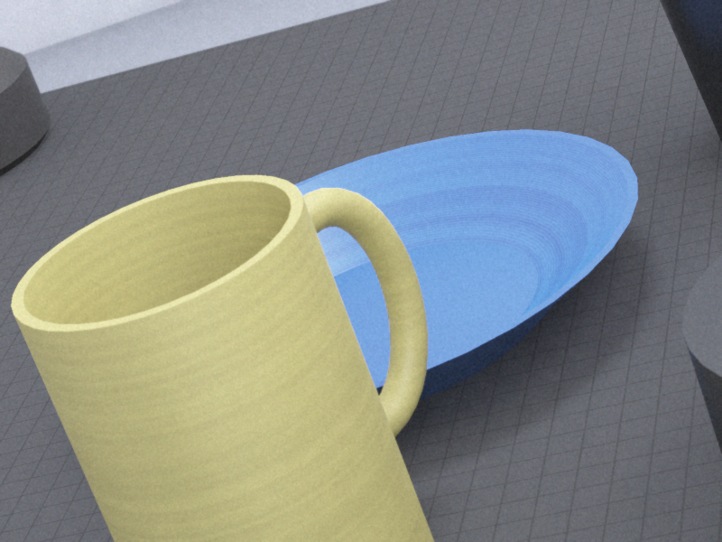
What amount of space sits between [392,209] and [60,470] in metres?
0.141

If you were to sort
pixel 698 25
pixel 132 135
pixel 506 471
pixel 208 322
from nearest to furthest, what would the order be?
1. pixel 208 322
2. pixel 506 471
3. pixel 698 25
4. pixel 132 135

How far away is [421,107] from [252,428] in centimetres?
36.0

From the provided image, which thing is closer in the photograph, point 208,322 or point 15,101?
point 208,322

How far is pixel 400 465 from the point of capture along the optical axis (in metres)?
0.596

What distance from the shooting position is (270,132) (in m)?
0.931

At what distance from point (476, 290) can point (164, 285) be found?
0.146 meters

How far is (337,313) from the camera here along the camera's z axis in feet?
1.884

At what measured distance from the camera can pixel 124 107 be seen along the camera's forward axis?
1.017 meters

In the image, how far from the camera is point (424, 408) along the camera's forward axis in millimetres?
686

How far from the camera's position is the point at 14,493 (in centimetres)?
72.6

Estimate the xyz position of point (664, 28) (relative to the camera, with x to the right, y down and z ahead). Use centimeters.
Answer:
(11.0, -8.8, 88.9)

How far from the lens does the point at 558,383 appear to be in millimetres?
673

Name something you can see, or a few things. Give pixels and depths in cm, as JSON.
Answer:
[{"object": "mug", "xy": [230, 367], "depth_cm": 55.0}]

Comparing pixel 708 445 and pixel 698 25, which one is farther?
pixel 698 25

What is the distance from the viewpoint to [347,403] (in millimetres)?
573

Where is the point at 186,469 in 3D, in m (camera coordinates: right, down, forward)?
(-0.040, 0.045, 0.558)

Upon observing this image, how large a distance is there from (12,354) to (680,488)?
0.294 metres
